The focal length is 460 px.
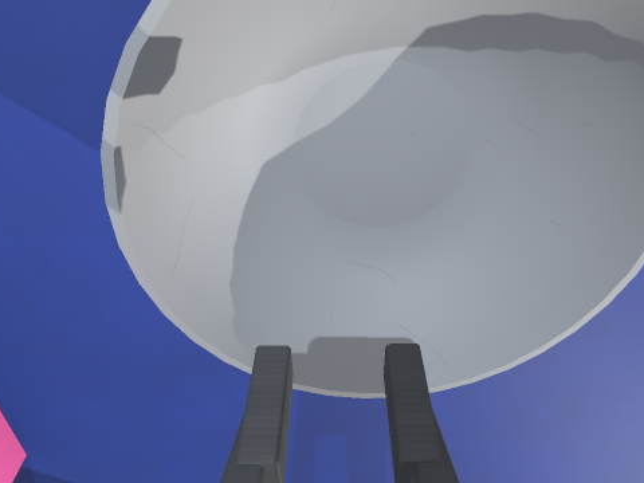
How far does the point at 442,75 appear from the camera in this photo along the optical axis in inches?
5.97

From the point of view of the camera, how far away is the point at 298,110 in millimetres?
158

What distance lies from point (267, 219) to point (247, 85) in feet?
0.166

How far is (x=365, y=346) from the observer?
184 millimetres

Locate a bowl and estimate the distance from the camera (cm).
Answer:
[397, 173], 17.2 cm

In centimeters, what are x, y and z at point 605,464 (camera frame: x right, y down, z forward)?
(19.4, 15.3, 30.8)

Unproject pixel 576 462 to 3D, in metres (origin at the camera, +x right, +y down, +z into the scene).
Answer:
(0.171, 0.149, 0.304)

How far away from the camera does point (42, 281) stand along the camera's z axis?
0.666 feet

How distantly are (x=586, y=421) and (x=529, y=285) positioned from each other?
0.166 meters

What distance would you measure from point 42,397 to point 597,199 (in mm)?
272

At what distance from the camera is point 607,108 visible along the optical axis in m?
0.134

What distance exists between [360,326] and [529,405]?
14.6cm

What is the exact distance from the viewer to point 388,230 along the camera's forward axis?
0.612 feet

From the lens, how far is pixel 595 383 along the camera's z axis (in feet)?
0.838

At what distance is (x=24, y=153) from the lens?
170mm
